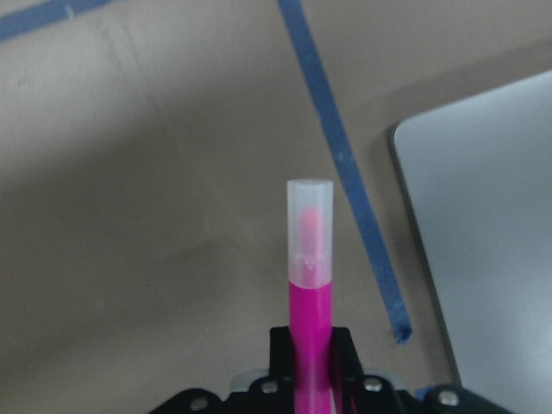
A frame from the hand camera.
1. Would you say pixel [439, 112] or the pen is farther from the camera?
pixel [439, 112]
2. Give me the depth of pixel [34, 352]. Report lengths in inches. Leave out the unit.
7.7
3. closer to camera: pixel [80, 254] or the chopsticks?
Not in frame
